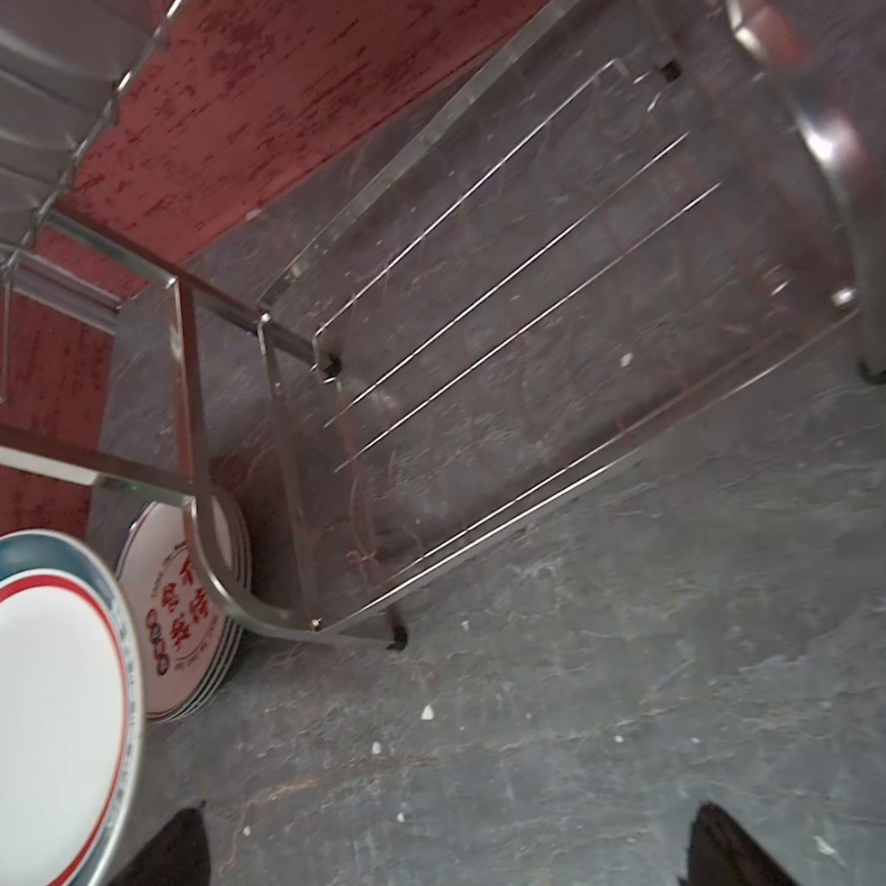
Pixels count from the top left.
> For someone facing the lens head-on, which arm, left or right, would have to reach across their body to touch the plate @ (x=13, y=684)?
Left
> Would taping a card over the right half of the image leave the dish rack @ (x=657, y=203) mostly uncovered?
No
